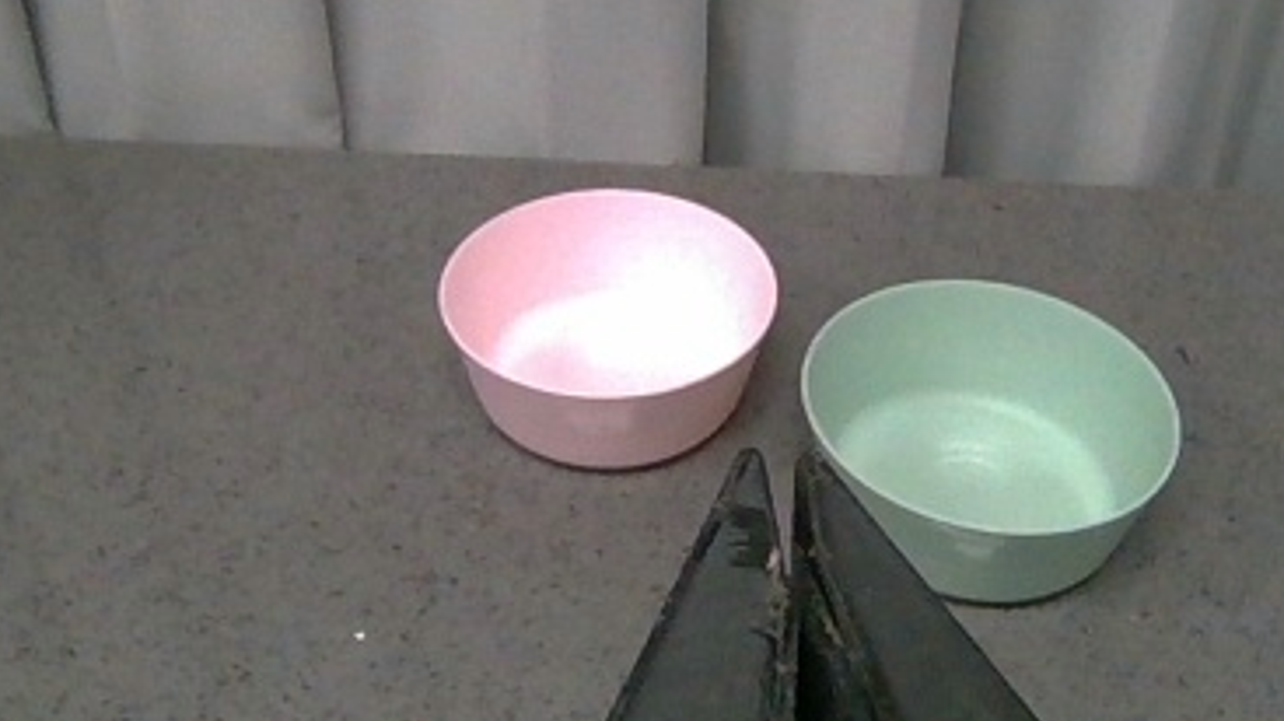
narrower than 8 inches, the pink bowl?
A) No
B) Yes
B
